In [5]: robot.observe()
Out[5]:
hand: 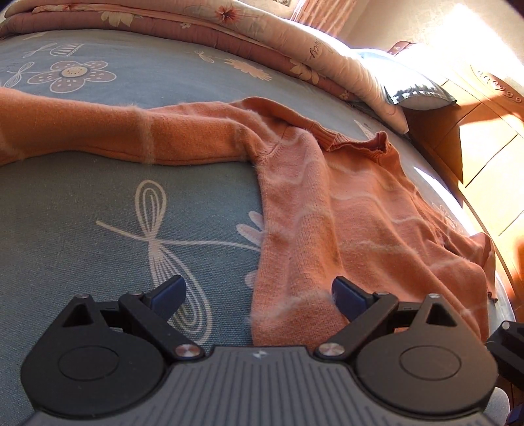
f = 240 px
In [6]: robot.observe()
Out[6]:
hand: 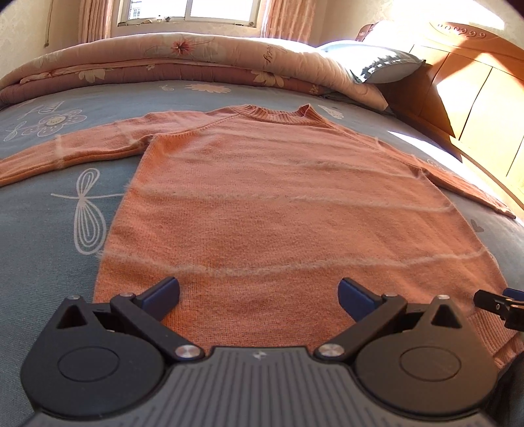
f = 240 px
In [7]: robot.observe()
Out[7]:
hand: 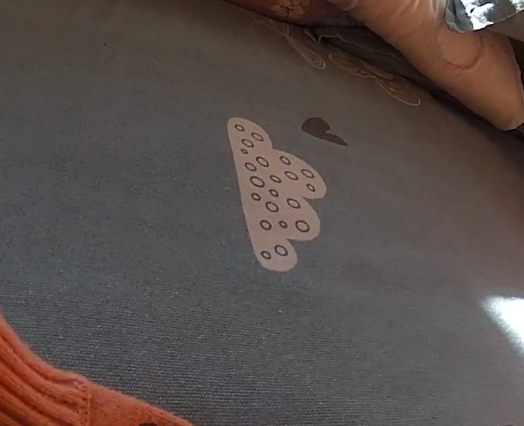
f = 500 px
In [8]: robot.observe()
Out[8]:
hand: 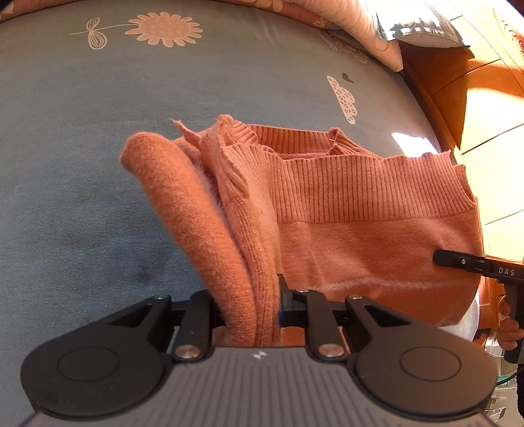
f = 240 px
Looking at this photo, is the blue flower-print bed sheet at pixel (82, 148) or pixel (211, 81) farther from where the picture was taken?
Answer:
pixel (211, 81)
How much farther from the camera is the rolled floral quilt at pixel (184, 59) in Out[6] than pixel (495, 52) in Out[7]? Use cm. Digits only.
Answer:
16.4
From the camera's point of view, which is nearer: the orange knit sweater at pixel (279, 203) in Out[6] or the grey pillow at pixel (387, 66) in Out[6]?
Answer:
orange knit sweater
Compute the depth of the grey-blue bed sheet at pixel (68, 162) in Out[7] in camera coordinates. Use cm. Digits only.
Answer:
25.4
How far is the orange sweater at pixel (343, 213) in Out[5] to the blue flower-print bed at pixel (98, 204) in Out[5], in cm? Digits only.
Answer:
26.0
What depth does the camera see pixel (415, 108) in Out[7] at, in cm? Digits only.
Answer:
56.2
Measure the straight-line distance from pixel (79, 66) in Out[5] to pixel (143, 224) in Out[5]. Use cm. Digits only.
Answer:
40.1
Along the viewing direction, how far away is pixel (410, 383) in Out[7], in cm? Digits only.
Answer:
24.6
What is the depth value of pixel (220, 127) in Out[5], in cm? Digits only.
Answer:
25.1
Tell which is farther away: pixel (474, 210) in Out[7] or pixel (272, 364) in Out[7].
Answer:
pixel (474, 210) in Out[7]
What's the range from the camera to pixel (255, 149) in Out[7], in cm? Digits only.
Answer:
33.5
